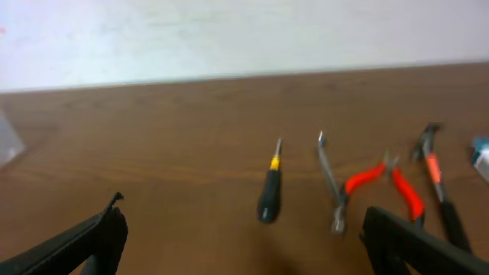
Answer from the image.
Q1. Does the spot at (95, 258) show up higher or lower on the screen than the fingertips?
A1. In the shot, the spot at (95, 258) appears lower than the fingertips.

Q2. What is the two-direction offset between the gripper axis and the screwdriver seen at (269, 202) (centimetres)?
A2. You'd move 2.9 centimetres right and 11.2 centimetres down.

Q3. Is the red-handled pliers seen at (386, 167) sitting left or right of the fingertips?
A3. Easy: right.

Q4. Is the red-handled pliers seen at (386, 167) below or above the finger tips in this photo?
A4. The red-handled pliers seen at (386, 167) appears above the finger tips in the photo.

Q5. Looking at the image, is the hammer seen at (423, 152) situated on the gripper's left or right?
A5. I'd say right.

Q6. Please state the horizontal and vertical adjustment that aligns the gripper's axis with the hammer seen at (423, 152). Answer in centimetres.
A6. Go 22.6 centimetres right and 7.5 centimetres down.

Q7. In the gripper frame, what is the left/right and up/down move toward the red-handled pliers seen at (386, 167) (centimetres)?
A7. Go 18.2 centimetres right and 9.6 centimetres down.

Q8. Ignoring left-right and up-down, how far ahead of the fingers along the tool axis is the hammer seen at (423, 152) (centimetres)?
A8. It's 20.2 centimetres.

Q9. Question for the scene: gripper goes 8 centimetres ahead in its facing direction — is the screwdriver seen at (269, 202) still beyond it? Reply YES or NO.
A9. YES.

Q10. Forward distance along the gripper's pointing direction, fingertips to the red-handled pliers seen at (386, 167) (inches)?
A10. Close to 7.8 inches.

